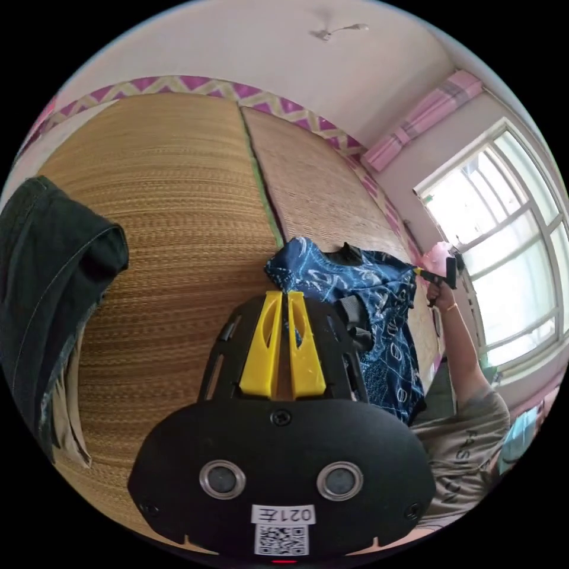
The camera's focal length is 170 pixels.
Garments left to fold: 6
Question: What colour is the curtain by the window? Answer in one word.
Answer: Pink

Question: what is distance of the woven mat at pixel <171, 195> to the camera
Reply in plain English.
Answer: 36.4 cm.

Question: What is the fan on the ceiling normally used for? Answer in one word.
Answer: Cooling

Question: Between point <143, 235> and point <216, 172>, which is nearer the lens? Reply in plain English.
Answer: The nearer one is point <143, 235>.

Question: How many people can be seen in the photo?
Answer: There is one person in view.

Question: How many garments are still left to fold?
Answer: There are 6 garments left to fold.

